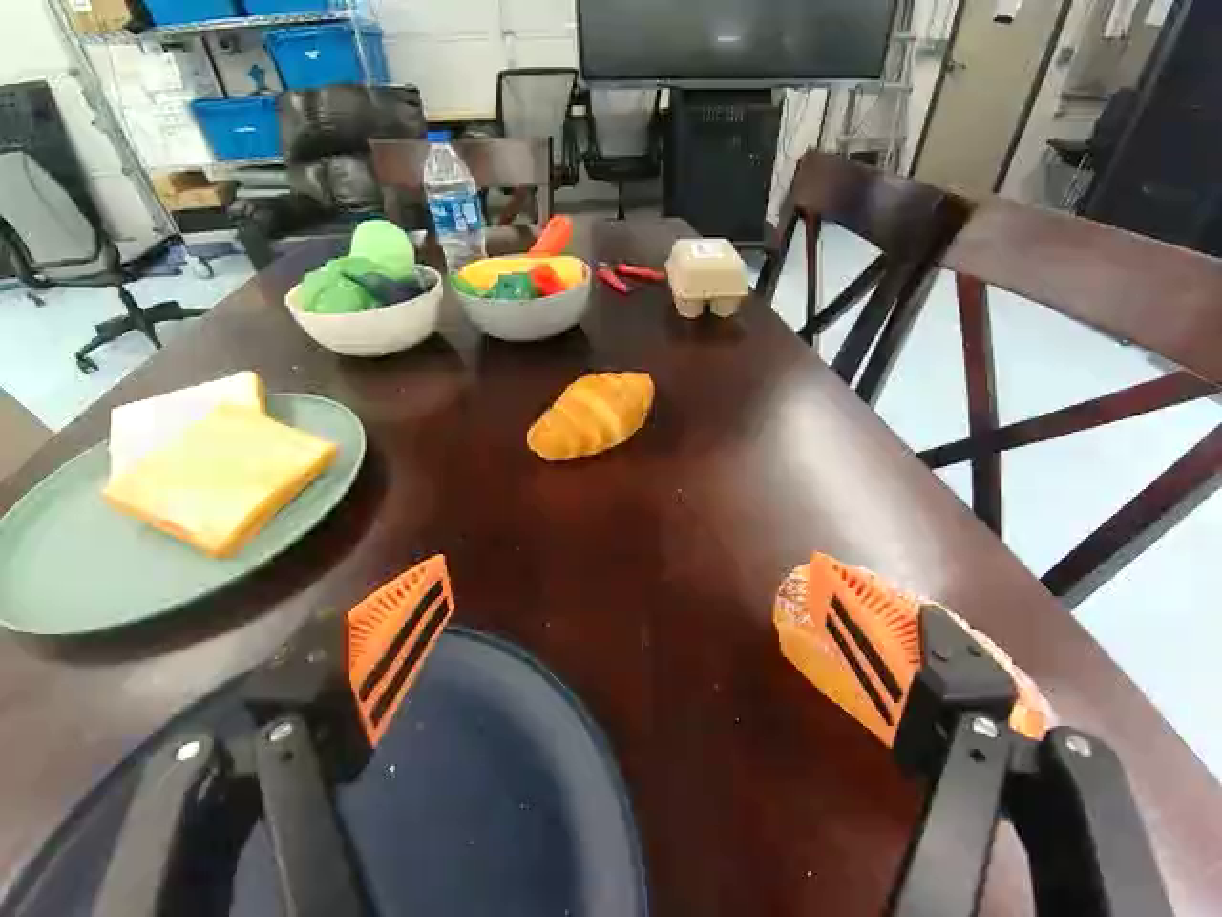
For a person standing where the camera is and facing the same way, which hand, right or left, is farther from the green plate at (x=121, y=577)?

Right

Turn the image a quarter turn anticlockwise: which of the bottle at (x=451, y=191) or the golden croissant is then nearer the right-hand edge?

The golden croissant

